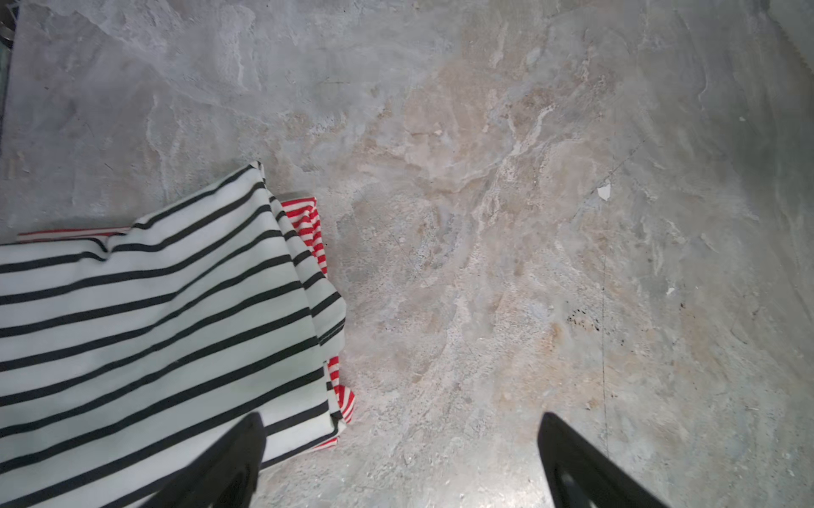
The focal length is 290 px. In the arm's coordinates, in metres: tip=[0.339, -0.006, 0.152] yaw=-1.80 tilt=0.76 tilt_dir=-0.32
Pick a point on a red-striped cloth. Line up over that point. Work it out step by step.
Red-striped cloth: pixel (301, 208)
Spot straight below the gripper: (383, 381)
Error right in the picture ≈ -0.069 m
Error up in the picture ≈ 0.126 m
Picture right, in the arm's axes = (cos(yaw), sin(yaw)) = (cos(-1.80), sin(-1.80)) = (-0.227, -0.974)
Picture up, in the arm's axes = (-sin(yaw), cos(yaw)) = (0.974, -0.227)
Move = error right × picture right + error up × picture up = -0.069 × (-0.227, -0.974) + 0.126 × (0.974, -0.227) = (0.138, 0.039) m
Goal = tip + move = (0.339, -0.006) + (0.138, 0.039) = (0.477, 0.033) m
Distance to move = √(0.138² + 0.039²) = 0.143 m
Lined up already (within 0.02 m)? 0.143 ≥ 0.02, so no
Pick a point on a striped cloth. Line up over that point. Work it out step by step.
Striped cloth: pixel (174, 325)
Spot straight below the gripper: (383, 381)
Error right in the picture ≈ -0.137 m
Error up in the picture ≈ 0.038 m
Picture right, in the arm's axes = (cos(yaw), sin(yaw)) = (cos(-1.80), sin(-1.80)) = (-0.227, -0.974)
Picture up, in the arm's axes = (-sin(yaw), cos(yaw)) = (0.974, -0.227)
Move = error right × picture right + error up × picture up = -0.137 × (-0.227, -0.974) + 0.038 × (0.974, -0.227) = (0.068, 0.125) m
Goal = tip + move = (0.339, -0.006) + (0.068, 0.125) = (0.407, 0.119) m
Distance to move = √(0.068² + 0.125²) = 0.142 m
Lined up already (within 0.02 m)? 0.142 ≥ 0.02, so no
